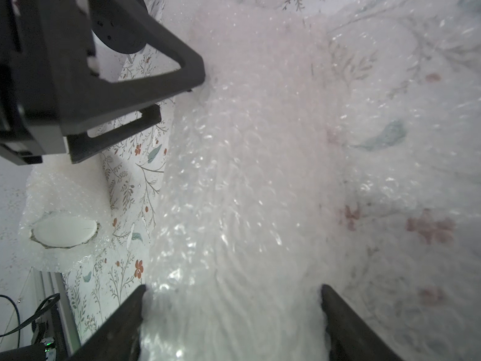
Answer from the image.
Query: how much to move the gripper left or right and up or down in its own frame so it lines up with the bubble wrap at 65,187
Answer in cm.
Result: left by 21.7 cm and down by 3.6 cm
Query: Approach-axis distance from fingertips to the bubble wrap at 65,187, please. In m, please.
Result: 0.166 m
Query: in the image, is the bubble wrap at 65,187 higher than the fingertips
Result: yes
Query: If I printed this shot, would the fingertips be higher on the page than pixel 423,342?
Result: yes
